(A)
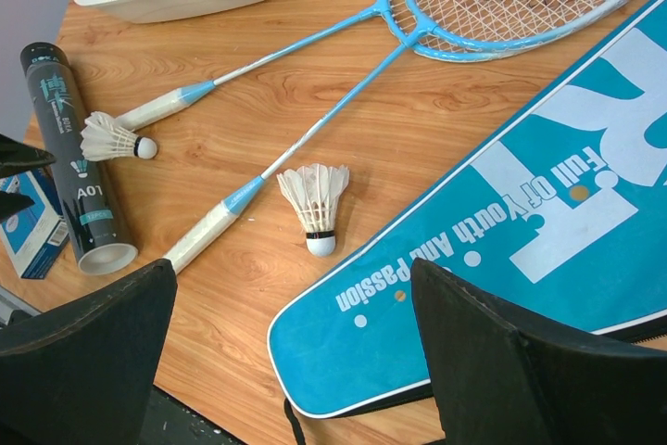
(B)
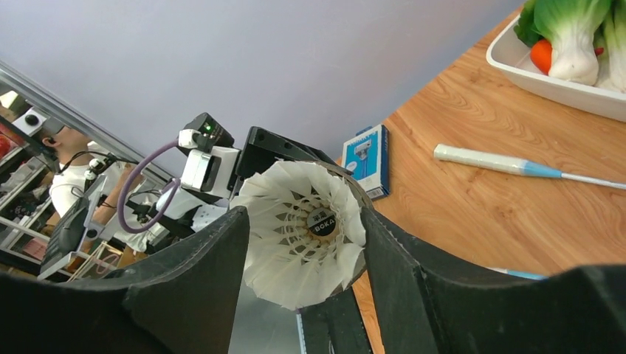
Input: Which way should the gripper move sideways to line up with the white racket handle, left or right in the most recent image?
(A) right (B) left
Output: (A) right
